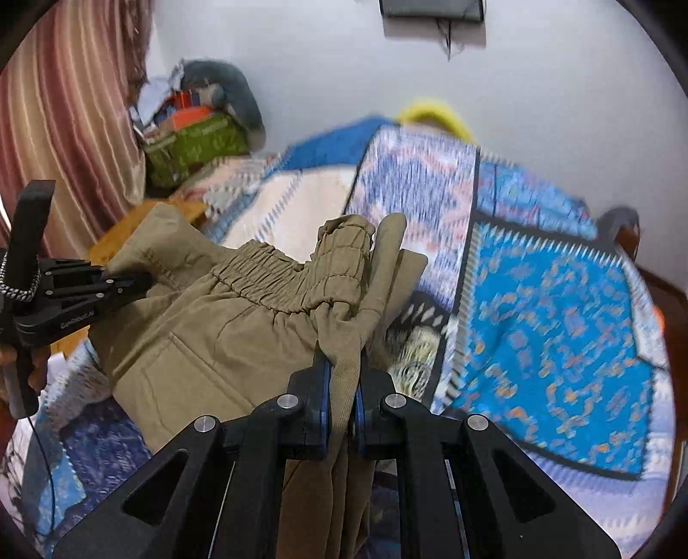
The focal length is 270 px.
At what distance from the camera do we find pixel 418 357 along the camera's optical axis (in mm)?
178

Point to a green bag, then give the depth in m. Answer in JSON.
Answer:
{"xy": [193, 150], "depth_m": 1.020}

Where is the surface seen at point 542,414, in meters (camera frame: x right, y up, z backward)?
(0.139, -0.087, -0.122)

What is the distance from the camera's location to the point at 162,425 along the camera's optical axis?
0.12 meters

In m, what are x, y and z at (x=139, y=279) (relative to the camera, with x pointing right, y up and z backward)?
(-0.177, 0.005, -0.191)

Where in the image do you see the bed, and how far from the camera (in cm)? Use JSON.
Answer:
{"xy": [559, 326], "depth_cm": 17.0}

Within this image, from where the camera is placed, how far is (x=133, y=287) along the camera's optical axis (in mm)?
181

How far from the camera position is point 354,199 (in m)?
0.33

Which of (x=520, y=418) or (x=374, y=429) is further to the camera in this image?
(x=520, y=418)

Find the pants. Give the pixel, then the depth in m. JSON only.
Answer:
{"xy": [206, 339], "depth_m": 0.151}

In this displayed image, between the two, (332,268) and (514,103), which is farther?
(514,103)

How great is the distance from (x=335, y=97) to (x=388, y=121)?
0.82 m

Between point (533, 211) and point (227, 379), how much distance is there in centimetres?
39.6

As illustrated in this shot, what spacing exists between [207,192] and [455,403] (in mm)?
732

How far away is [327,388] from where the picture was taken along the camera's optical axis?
81 millimetres

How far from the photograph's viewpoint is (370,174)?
343 millimetres

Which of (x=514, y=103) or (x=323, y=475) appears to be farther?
(x=514, y=103)

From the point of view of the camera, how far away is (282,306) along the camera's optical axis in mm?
148

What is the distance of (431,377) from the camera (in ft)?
0.53

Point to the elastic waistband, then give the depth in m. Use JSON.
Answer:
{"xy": [275, 280], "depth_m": 0.169}

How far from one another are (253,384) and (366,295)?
0.241ft
